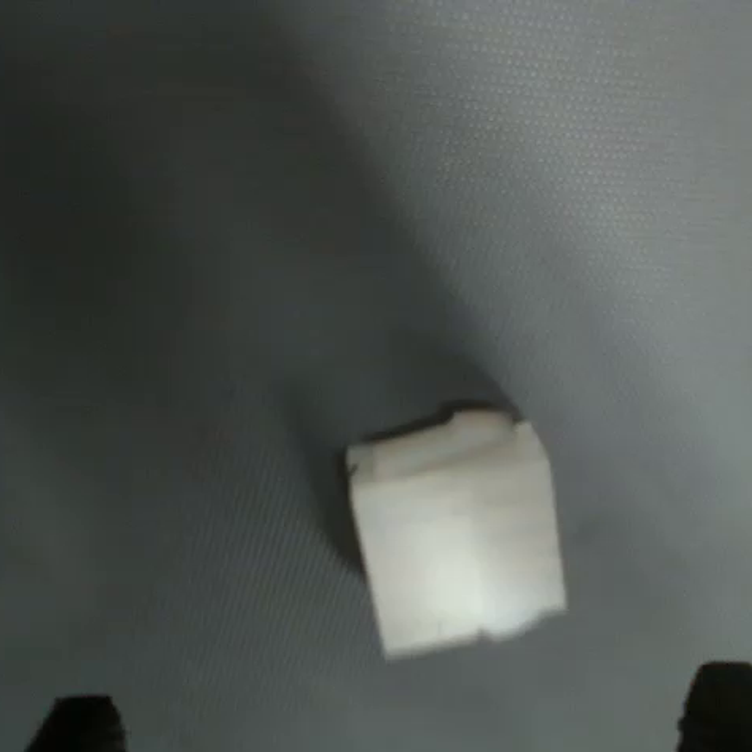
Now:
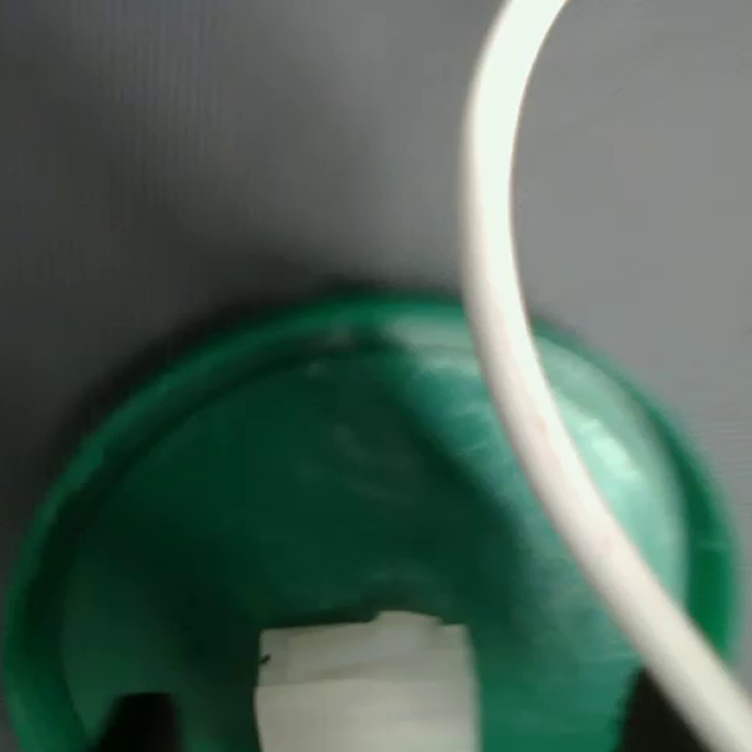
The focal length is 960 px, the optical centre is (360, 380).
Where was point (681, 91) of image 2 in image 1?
out of view
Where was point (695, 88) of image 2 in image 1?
out of view
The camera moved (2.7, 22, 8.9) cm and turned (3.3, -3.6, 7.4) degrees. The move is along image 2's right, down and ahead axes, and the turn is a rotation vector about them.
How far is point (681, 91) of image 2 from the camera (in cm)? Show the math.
Same point in image 1: out of view, so can't triangulate
Estimated depth ≈ 11.1 cm
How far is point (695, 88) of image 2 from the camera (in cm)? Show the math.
Same point in image 1: out of view, so can't triangulate
Estimated depth ≈ 11.1 cm
